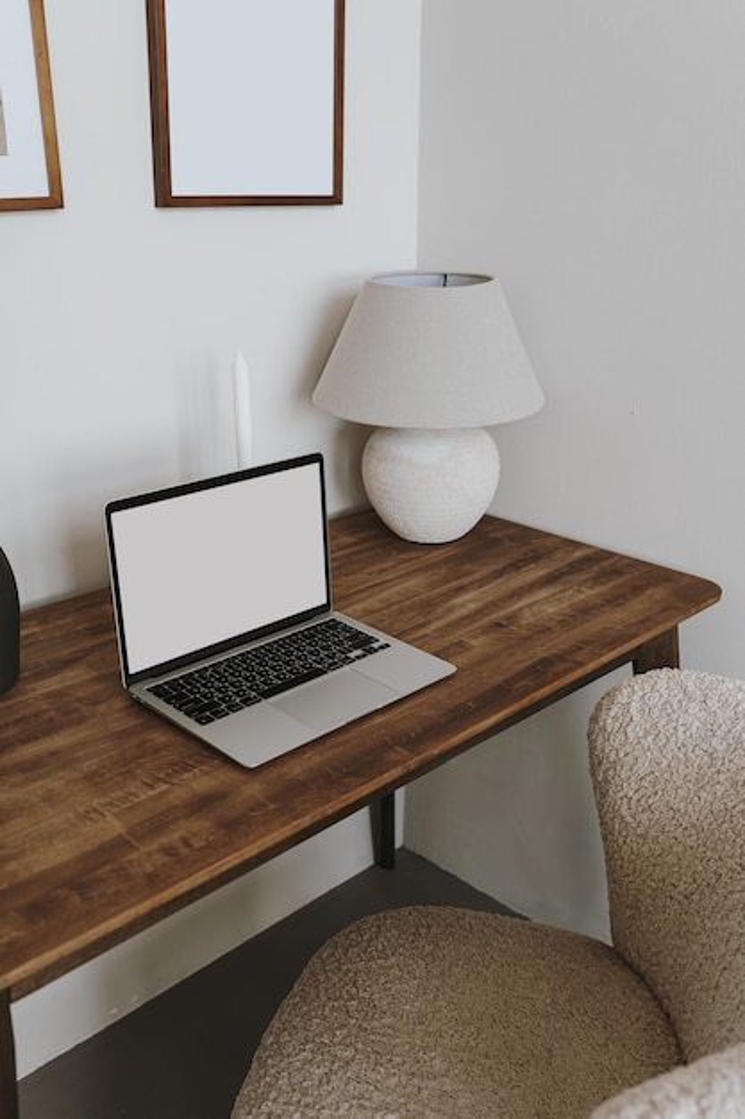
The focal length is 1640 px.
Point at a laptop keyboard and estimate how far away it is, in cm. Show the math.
Position in the image: (267, 671)
Edge pixels: (165, 701), (372, 635)
Span in the image = √((372 − 165)² + (701 − 635)²) = 217 px
Actual span ≈ 25.8 cm
Depth = focal length × actual span / span in the image = 1640 × 25.8 / 217 = 195.0 cm
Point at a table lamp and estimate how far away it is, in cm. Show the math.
Position in the image: (431, 394)
Edge pixels: (427, 272), (431, 540)
Span in the image = √((431 − 427)² + (540 − 272)²) = 268 px
Actual span ≈ 35.7 cm
Depth = focal length × actual span / span in the image = 1640 × 35.7 / 268 = 218.5 cm
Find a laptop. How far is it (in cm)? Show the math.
Position in the image: (245, 615)
Edge pixels: (134, 497), (349, 719)
Span in the image = √((349 − 134)² + (719 − 497)²) = 309 px
Actual span ≈ 36.5 cm
Depth = focal length × actual span / span in the image = 1640 × 36.5 / 309 = 193.7 cm
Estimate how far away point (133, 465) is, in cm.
220.8
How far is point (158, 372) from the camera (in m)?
2.195
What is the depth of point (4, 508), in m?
2.083
